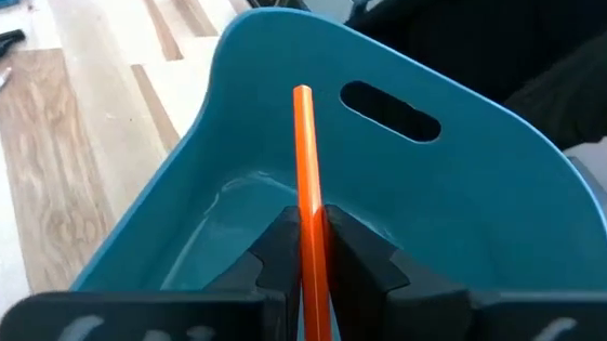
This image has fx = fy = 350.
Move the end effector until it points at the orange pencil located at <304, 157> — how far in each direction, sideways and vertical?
Left: 0.002 m, up: 0.019 m.
